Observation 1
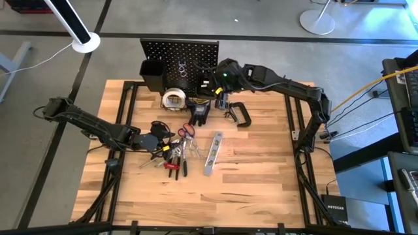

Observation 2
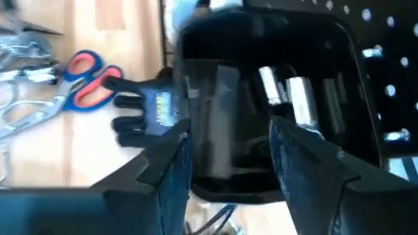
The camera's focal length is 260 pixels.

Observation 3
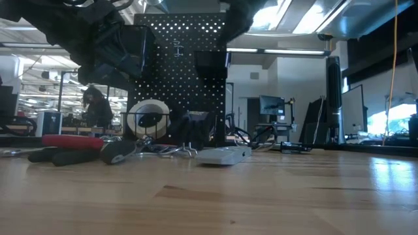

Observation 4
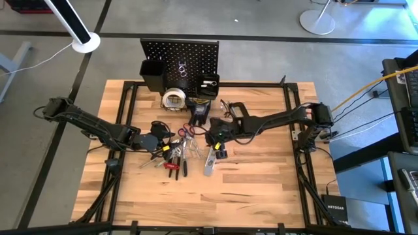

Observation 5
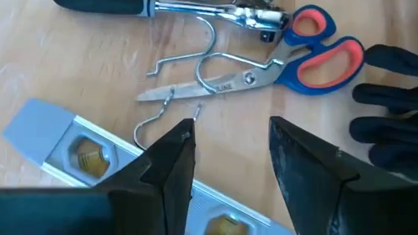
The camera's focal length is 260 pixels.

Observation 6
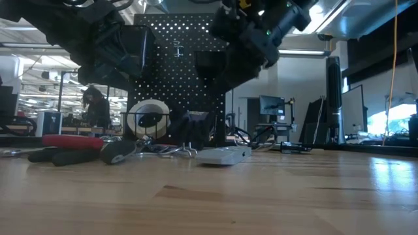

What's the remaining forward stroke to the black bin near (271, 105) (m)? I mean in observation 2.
0.062
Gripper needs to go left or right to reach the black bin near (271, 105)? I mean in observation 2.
right
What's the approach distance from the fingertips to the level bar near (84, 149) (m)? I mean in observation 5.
0.057
